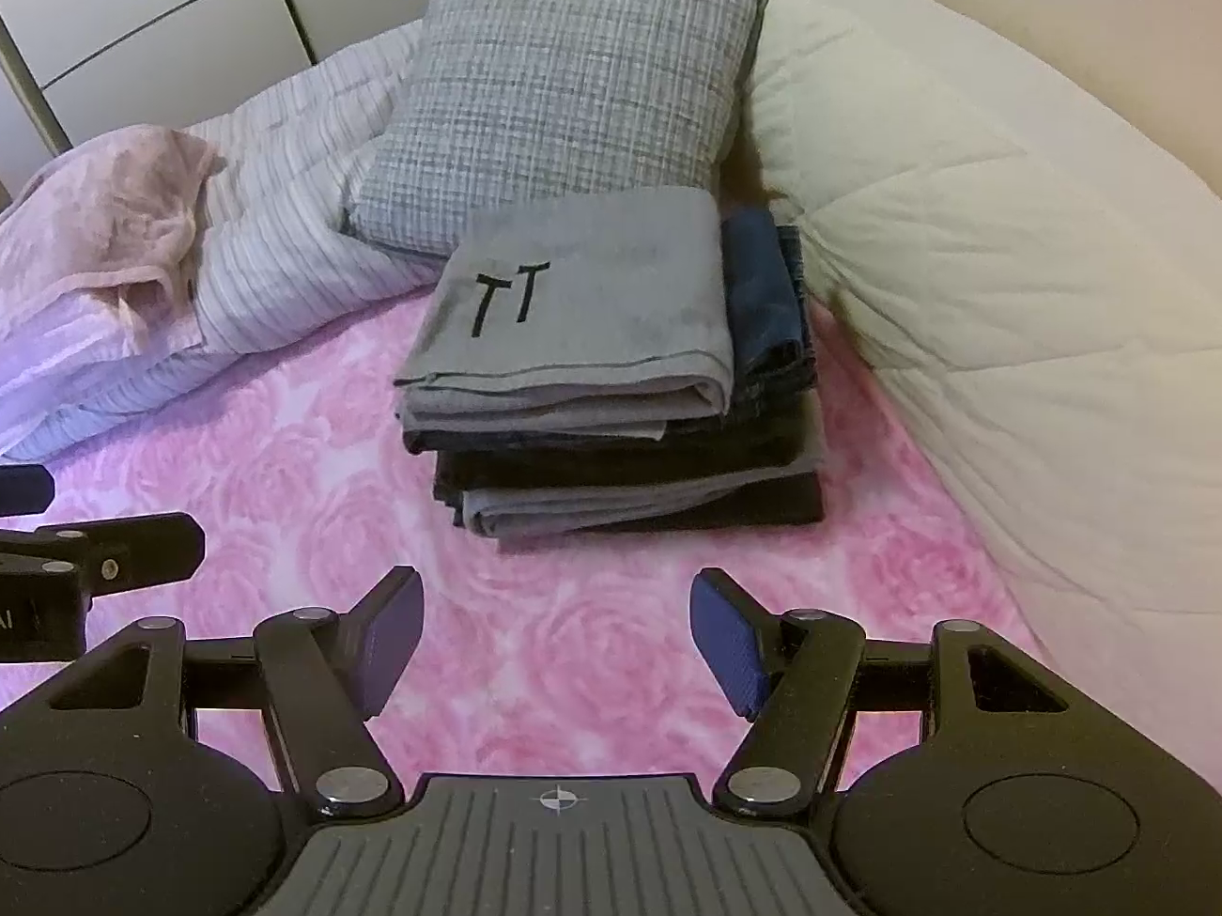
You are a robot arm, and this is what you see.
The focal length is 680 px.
Input: Getting the cream quilted bolster to the grey cloth at (x=571, y=313) means moving it which way on screen, right or left?
Output: left
Input: Does moving the grey checked cushion at (x=550, y=80) to where the cream quilted bolster is mean moving it farther from the camera or closer to the camera?
Output: closer
Input: If the robot picked up the grey checked cushion at (x=550, y=80), which horizontal direction would it need to carry it to reach the cream quilted bolster?
Output: right
Input: If the robot picked up the grey checked cushion at (x=550, y=80) and carried it over to the cream quilted bolster, would it move up or down in the image?
Output: down
Input: Does the grey cloth at (x=571, y=313) measure more than 96 millimetres in width?
Output: Yep
